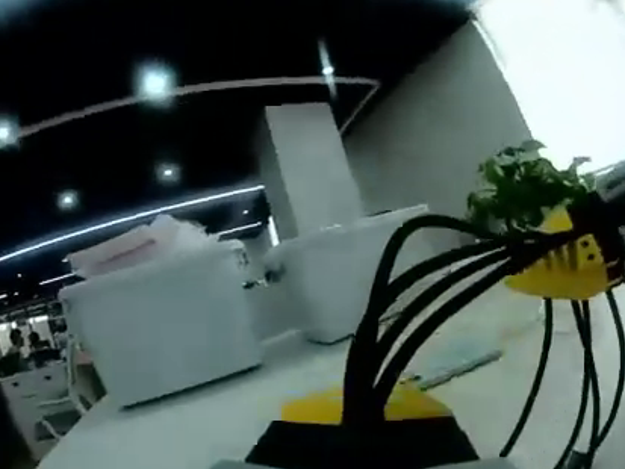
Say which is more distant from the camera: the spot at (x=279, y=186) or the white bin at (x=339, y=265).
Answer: spot at (x=279, y=186)
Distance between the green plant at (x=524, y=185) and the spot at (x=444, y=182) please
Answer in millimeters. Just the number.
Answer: 2529
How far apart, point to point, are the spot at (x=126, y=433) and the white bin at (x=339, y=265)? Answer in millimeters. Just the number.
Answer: 552
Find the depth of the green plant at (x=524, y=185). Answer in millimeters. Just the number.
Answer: 704
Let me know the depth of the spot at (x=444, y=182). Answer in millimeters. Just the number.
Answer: 3069
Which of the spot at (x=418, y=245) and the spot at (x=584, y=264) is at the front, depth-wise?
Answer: spot at (x=584, y=264)
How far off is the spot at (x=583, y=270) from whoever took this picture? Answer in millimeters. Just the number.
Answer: 107
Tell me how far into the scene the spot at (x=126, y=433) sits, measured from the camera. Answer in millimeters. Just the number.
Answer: 394
